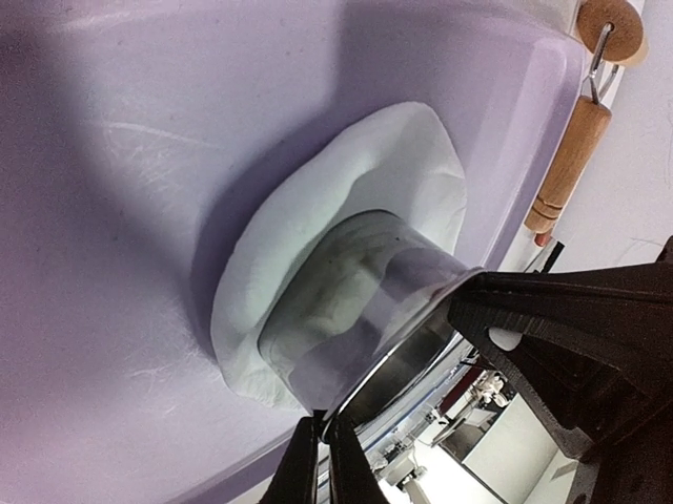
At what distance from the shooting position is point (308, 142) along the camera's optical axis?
0.074 meters

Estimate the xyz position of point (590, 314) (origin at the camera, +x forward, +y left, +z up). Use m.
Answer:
(0.086, -0.079, -0.021)

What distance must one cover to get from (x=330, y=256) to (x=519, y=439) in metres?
4.629

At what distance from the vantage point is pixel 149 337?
74 mm

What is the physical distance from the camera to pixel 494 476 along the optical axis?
323.7 cm

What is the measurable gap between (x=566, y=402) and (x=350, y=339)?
3.48 inches

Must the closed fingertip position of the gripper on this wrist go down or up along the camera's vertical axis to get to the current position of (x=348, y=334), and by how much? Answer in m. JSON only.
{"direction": "up", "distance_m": 0.030}

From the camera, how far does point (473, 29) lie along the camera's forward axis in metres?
0.087

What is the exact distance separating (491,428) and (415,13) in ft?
15.080

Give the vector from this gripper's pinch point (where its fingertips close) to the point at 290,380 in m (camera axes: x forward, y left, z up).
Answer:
(0.000, 0.011, 0.014)

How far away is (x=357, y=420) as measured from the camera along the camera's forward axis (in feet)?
0.385

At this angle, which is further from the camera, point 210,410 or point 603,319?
point 210,410

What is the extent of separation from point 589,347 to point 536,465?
462.2cm

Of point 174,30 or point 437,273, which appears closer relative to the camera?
point 174,30

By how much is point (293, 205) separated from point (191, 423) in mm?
86

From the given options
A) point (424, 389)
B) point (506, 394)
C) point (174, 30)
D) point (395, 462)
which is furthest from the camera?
point (506, 394)

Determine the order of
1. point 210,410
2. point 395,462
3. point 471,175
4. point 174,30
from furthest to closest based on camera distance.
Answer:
point 395,462, point 471,175, point 210,410, point 174,30

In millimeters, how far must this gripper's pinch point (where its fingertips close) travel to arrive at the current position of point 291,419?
87

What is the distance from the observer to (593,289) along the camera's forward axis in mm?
88

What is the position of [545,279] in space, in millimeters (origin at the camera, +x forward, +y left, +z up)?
(100, -70, -11)

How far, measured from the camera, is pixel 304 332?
90 millimetres

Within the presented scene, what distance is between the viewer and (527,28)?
10.6 centimetres

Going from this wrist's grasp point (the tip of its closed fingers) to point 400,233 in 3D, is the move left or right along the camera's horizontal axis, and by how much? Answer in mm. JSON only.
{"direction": "right", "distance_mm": 20}

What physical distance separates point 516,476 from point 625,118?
4348mm

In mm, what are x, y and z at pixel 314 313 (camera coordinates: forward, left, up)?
(90, 3, -17)

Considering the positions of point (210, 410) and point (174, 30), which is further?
point (210, 410)

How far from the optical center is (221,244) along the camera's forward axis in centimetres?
7.4
